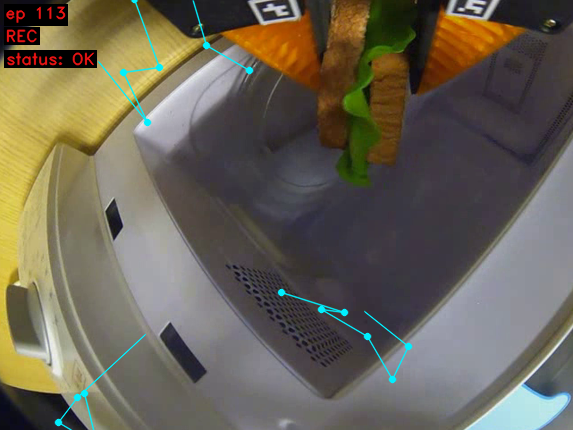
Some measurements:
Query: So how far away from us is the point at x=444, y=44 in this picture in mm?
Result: 73 mm
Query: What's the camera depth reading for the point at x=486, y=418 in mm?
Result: 286 mm
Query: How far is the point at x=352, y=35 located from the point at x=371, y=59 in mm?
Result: 14 mm
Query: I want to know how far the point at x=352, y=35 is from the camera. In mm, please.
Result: 90 mm
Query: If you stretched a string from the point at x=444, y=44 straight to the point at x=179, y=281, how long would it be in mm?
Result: 131 mm
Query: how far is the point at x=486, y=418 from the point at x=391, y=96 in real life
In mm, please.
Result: 574 mm
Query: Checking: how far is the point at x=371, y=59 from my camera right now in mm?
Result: 94 mm
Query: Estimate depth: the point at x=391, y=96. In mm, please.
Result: 104 mm
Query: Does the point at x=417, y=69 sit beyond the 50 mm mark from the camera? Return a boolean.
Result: true
